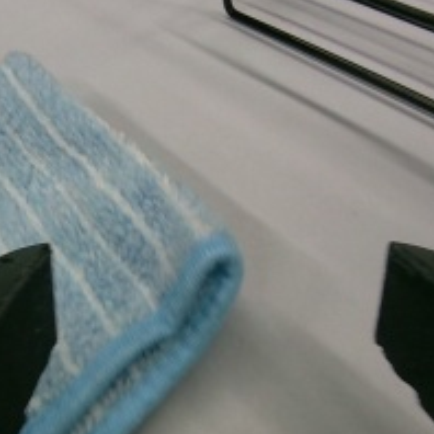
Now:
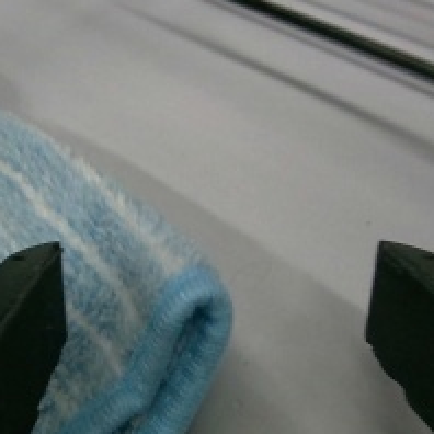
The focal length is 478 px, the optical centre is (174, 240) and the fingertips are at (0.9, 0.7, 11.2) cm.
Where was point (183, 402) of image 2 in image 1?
[200, 334]
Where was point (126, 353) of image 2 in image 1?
[160, 295]
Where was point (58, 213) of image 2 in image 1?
[113, 185]
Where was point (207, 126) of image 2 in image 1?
[233, 131]
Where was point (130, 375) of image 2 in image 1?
[162, 311]
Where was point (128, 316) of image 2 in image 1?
[164, 269]
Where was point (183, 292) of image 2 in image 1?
[208, 250]
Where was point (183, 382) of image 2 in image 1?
[201, 319]
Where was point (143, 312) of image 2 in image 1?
[177, 265]
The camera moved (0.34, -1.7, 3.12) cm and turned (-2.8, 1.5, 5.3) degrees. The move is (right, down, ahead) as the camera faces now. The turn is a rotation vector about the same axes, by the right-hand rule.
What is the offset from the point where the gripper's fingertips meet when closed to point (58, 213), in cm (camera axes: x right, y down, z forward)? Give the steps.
In image 1: (113, 185)
Lens distortion: small
Without the rotation = (113, 185) rotated by (2.8, -1.5, -5.3) degrees = (94, 167)
Parallax in y = 167 − 213 = -46 px
Pixels from centre = 167 − 240 = -73 px
Depth = (focal length × move down − pixels from centre × move ahead) / parallax = (478 × (-1.7) − (-73) × 3.12) / (-46) = (-812.6 − (-227.76)) / (-46) = -584.84 / (-46) = 12.7 cm
Right of the camera = (x − centre x) × depth / focal length = (58 − 174) × 12.7 / 478 = -3.1 cm
Down from the camera = (y − centre y) × depth / focal length = (213 − 240) × 12.7 / 478 = -0.7 cm
Offset = (right, down, depth) − fingertips = (-3.1, -0.7, 12.7) − (0.9, 0.7, 11.2) = (-4.0, -1.4, 1.5) cm
Between the fingers? no
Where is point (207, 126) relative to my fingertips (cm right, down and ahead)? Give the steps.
In image 1: (233, 131)
Lens distortion: small
Without the rotation = (233, 131) rotated by (2.8, -1.5, -5.3) degrees = (210, 102)
Parallax in y = 102 − 126 = -24 px
Pixels from centre = 102 − 240 = -138 px
Depth = (focal length × move down − pixels from centre × move ahead) / parallax = (478 × (-1.7) − (-138) × 3.12) / (-24) = (-812.6 − (-430.56)) / (-24) = -382.04 / (-24) = 15.9 cm
Right of the camera = (x − centre x) × depth / focal length = (207 − 174) × 15.9 / 478 = 1.1 cm
Down from the camera = (y − centre y) × depth / focal length = (126 − 240) × 15.9 / 478 = -3.8 cm
Offset = (right, down, depth) − fingertips = (1.1, -3.8, 15.9) − (0.9, 0.7, 11.2) = (0.2, -4.5, 4.7) cm
Between the fingers? no
